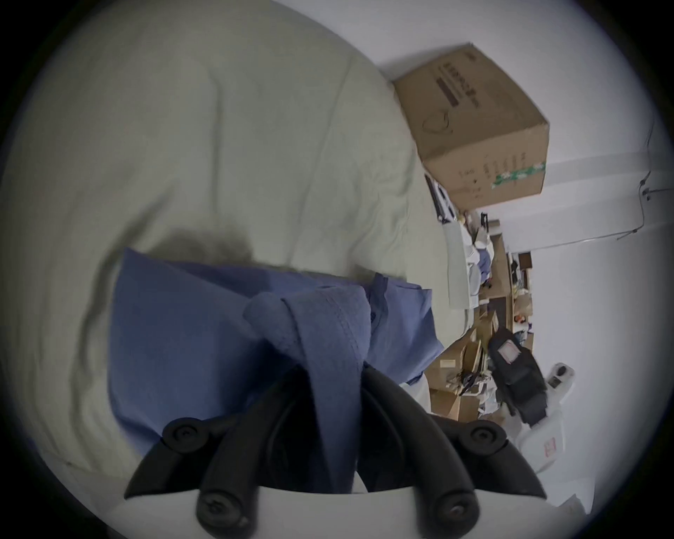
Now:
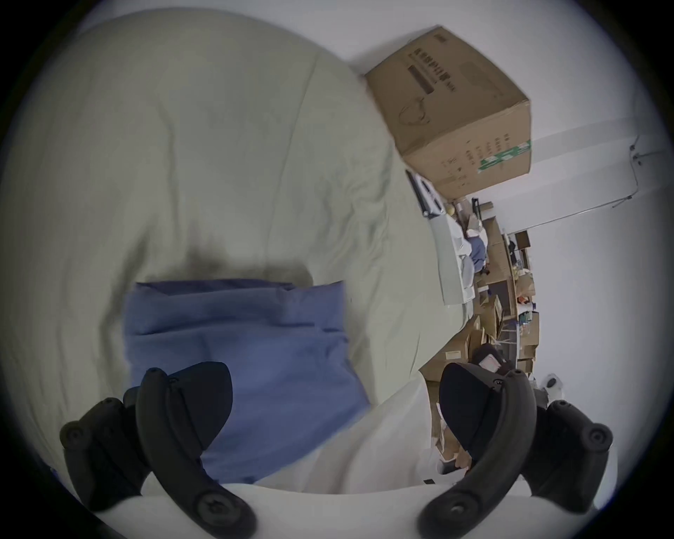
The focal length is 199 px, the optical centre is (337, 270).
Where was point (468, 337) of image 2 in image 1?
[464, 348]
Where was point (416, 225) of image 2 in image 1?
[432, 227]
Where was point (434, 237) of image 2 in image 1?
[446, 241]
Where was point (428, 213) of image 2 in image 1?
[442, 218]
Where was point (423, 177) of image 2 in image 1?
[440, 184]
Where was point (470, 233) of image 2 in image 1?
[478, 244]
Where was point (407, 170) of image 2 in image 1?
[426, 174]
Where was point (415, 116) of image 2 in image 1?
[438, 124]
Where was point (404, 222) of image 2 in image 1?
[422, 222]
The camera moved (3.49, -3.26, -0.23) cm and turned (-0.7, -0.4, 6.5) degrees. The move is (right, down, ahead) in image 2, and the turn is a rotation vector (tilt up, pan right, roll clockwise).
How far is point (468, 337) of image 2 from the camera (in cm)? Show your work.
Match in image 1: (464, 348)
Lens distortion: too large to triangulate
Depth ≈ 100.1 cm
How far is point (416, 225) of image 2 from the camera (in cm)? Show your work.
Match in image 1: (432, 227)
Lens distortion: too large to triangulate
Depth ≈ 50.8 cm
